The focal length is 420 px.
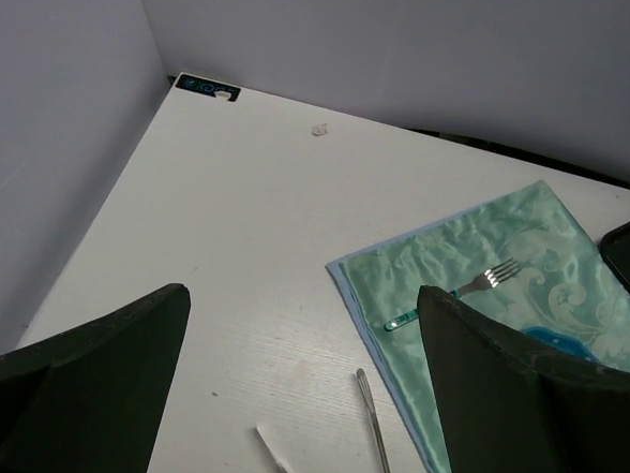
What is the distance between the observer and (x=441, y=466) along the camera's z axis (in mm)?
481

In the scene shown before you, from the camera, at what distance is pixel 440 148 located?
0.71 meters

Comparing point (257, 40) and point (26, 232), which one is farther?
point (257, 40)

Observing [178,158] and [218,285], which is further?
[178,158]

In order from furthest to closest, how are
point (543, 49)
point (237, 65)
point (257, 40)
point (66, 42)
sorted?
point (237, 65)
point (257, 40)
point (543, 49)
point (66, 42)

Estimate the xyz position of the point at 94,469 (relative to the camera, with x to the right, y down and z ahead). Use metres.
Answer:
(-0.047, 0.050, 0.088)

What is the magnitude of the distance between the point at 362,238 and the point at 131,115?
0.43 metres

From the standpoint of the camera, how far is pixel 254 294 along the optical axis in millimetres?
572

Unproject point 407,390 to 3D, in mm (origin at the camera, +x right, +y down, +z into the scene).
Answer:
(116, 193, 519)

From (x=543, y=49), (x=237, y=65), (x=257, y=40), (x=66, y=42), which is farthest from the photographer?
(x=237, y=65)

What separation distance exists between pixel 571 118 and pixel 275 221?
0.49m

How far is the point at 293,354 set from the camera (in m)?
0.54

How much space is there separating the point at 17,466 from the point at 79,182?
0.63m

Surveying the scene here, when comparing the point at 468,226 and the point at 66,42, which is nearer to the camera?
the point at 66,42

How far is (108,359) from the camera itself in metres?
0.09

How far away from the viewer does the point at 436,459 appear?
484 millimetres

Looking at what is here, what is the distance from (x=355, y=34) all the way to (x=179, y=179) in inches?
13.34

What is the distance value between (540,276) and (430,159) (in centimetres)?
24.9

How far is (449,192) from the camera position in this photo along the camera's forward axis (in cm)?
67.0

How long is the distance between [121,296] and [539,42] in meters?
0.65

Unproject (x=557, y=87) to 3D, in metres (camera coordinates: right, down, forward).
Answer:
(0.355, -0.218, 0.614)

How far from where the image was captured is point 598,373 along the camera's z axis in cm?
7.2

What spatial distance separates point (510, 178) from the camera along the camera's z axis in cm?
69.1
